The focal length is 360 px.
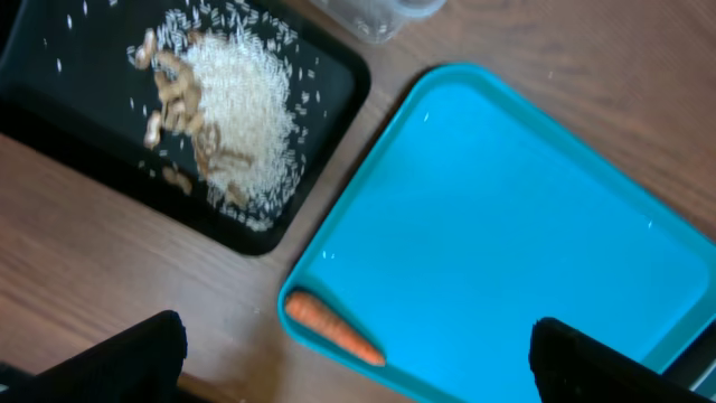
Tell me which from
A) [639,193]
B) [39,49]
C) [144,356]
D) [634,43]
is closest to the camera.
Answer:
[144,356]

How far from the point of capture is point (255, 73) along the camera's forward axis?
29.8cm

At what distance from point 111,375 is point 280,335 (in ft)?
1.052

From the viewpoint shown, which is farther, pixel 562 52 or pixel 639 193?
pixel 639 193

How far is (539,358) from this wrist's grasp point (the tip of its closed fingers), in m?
0.047

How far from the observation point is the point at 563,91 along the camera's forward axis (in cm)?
32.4

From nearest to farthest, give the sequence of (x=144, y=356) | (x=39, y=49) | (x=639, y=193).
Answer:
1. (x=144, y=356)
2. (x=39, y=49)
3. (x=639, y=193)

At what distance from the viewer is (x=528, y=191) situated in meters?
0.345

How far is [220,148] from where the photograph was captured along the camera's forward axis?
0.311 m

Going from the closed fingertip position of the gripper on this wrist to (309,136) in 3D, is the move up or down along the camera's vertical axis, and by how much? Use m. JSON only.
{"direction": "up", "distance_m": 0.091}

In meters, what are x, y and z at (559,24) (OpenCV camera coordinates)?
(0.172, -0.153, 0.309)

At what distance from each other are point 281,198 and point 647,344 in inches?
17.09

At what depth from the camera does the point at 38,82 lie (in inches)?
11.42

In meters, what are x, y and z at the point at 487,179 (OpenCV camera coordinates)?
(0.119, -0.021, 0.339)

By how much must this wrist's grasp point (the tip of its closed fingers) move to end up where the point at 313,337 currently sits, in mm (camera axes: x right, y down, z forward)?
(-44, 100, 265)

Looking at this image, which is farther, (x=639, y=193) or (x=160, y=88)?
(x=639, y=193)

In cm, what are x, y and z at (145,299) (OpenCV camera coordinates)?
(-20.6, 9.3, 34.8)

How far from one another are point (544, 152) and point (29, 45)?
0.440 meters

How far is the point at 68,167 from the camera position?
303 mm

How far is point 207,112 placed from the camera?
0.303 metres

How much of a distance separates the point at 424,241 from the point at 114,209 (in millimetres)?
285

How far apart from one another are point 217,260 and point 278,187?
0.307ft

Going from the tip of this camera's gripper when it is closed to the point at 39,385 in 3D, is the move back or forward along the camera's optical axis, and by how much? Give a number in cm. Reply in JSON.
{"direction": "back", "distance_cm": 3.8}

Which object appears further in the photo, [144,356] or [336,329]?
[336,329]

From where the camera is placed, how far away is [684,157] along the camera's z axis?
0.350m

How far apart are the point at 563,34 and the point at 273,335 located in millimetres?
389

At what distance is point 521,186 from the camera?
34.3 centimetres
